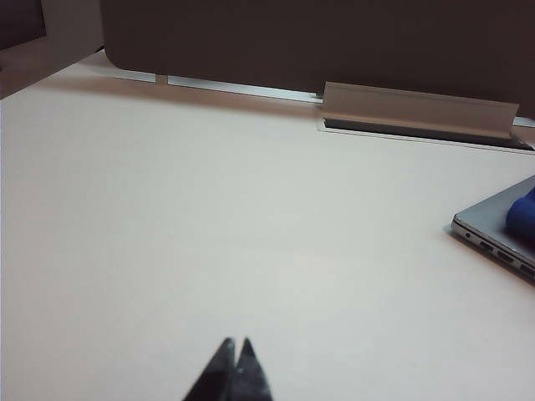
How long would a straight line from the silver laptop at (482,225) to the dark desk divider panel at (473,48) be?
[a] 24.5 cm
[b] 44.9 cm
[b] 44.9 cm

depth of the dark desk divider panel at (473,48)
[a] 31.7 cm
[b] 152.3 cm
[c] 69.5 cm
[c] 69.5 cm

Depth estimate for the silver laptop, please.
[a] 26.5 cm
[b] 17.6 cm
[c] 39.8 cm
[c] 39.8 cm

